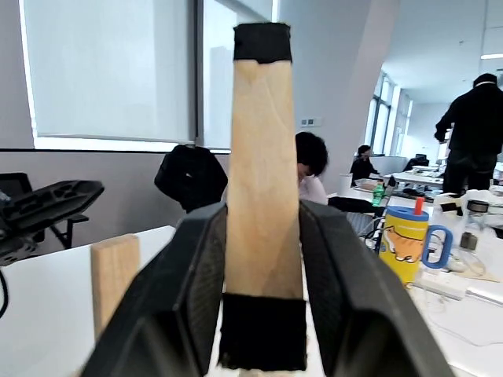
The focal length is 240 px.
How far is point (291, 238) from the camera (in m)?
0.087
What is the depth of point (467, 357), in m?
0.394
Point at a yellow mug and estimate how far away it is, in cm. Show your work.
Position in the image: (407, 232)
Edge pixels: (410, 282), (421, 213)
Apparent size = √((421 - 410)² + (282 - 213)²) = 70 px
Actual size ≈ 15.9 cm
Distance = focal length · actual size / apparent size = 240 · 15.9 / 70 = 54.5 cm
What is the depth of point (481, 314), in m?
0.509
